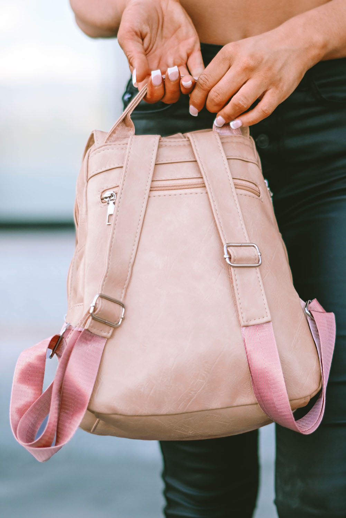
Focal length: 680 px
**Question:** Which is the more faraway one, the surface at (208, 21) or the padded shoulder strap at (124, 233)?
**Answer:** The surface at (208, 21), it's more distant.

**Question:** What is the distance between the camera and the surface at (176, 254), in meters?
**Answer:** The depth is 0.658 meters.

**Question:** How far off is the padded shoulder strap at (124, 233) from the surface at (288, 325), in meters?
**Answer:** Around 0.184 meters.

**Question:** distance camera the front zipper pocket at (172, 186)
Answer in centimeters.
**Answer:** 68.3 centimeters.

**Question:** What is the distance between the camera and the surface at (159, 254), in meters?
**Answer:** Maybe 0.659 meters.

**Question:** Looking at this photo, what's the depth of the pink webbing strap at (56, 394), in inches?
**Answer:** The camera is 24.8 inches from the pink webbing strap at (56, 394).

